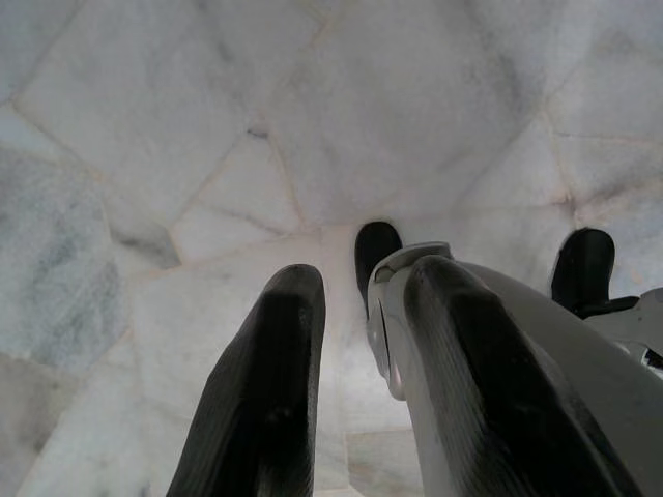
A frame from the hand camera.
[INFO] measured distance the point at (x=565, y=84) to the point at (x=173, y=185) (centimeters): 60.8
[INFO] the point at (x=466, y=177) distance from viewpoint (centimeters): 63.0
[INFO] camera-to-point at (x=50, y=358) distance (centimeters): 69.7
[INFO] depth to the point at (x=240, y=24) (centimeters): 62.8
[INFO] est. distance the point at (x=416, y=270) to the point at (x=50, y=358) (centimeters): 79.6
